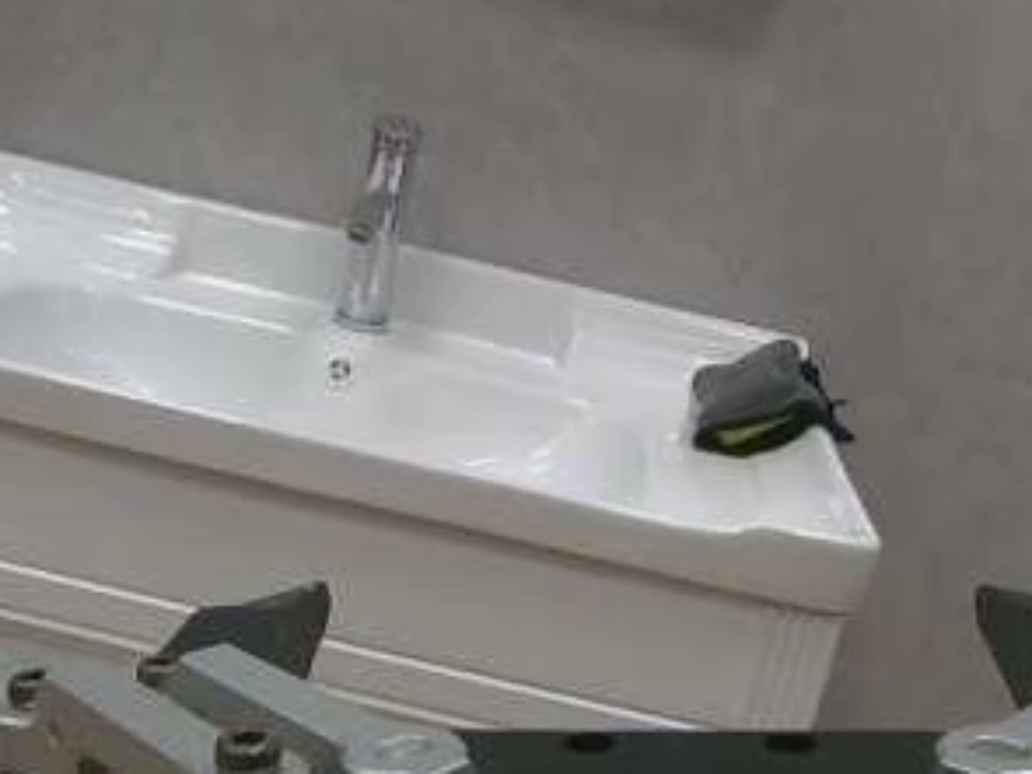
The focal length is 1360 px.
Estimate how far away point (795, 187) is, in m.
1.236
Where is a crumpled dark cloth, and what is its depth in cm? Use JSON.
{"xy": [753, 397], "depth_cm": 110.4}
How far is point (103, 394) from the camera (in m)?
0.808
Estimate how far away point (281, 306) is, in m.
1.229
